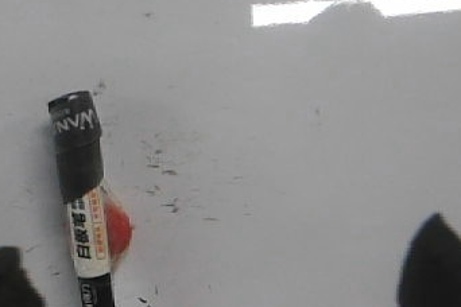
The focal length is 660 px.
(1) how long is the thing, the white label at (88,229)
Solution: 3.6 centimeters
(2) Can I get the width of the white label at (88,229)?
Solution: 1.5 centimeters
